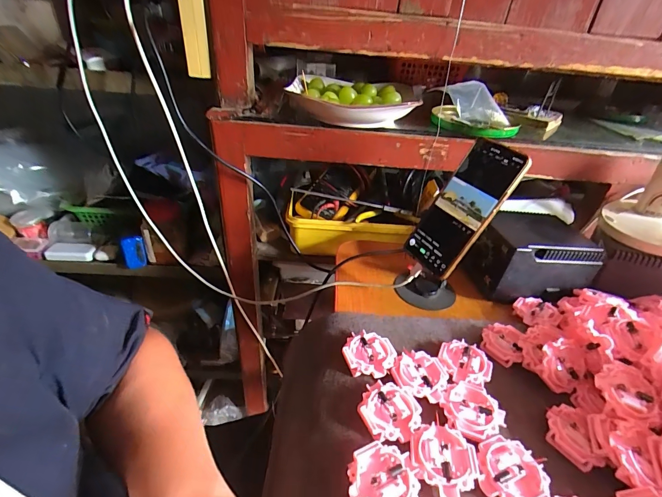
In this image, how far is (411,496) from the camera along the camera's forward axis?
258mm

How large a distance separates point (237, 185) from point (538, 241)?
0.423 meters

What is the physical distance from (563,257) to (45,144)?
1108 millimetres

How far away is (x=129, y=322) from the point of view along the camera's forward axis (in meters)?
0.322

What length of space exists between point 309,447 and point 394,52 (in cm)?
47.3

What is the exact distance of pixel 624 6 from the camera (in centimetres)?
43.7

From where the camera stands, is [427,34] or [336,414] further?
[427,34]

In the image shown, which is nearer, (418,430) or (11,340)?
(11,340)

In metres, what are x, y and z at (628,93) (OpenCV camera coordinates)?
(0.587, -0.304, 0.686)

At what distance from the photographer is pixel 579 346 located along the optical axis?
0.361 metres

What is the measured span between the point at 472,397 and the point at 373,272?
0.727ft

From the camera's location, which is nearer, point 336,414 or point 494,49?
point 336,414

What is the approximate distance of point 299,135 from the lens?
48.8 cm

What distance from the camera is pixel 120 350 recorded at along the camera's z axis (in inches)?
11.59

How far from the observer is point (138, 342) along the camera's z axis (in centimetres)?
31.6

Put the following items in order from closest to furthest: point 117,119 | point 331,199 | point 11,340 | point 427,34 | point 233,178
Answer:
point 11,340, point 427,34, point 233,178, point 331,199, point 117,119

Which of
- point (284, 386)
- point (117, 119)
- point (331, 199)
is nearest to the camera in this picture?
point (284, 386)

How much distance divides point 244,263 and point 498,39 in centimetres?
50.4

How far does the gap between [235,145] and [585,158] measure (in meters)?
0.517

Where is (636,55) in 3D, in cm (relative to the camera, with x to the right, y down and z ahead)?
(40.3, -25.5, 46.0)

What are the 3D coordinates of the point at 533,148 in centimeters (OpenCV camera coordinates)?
(29.6, -14.7, 51.0)

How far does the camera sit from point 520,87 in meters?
0.841

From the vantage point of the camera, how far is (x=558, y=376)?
1.135ft
